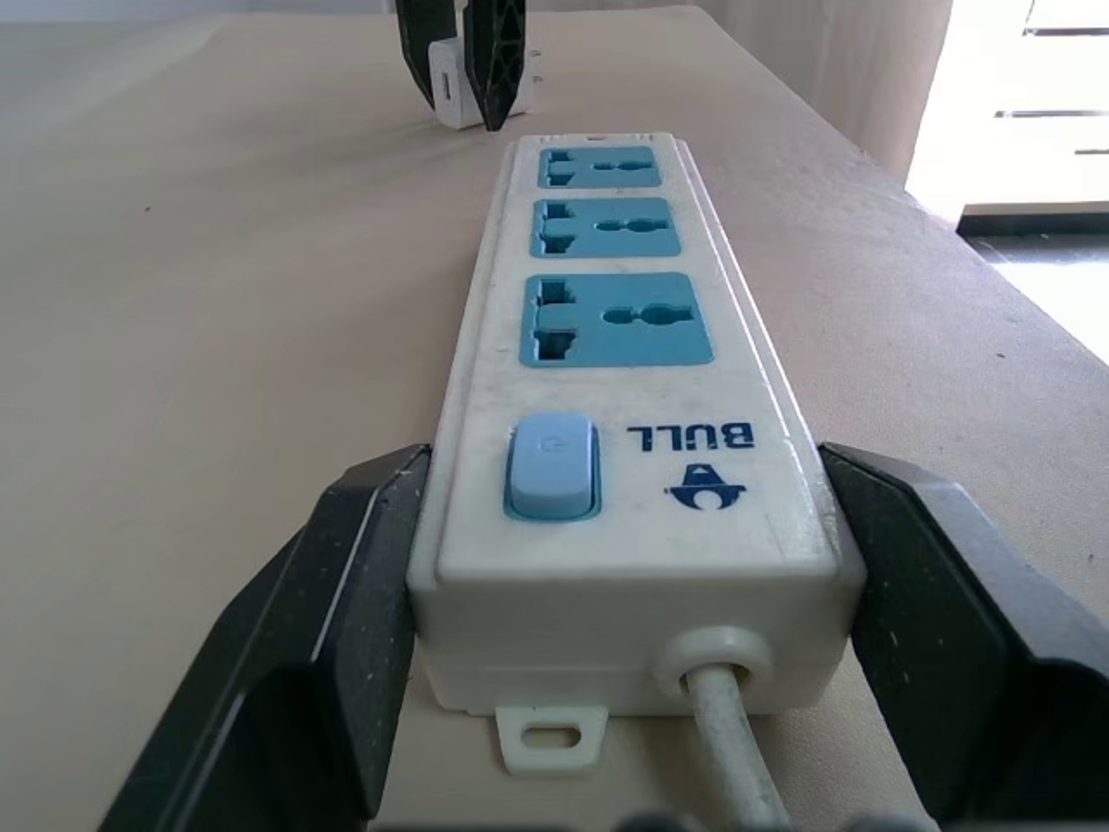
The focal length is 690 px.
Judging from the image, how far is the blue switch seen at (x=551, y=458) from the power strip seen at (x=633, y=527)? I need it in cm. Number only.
1.4
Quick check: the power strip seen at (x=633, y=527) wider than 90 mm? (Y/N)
N
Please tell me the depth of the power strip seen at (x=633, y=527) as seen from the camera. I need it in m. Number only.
0.085
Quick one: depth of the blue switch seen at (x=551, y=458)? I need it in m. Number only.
0.091
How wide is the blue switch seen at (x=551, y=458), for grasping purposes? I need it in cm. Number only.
1.1
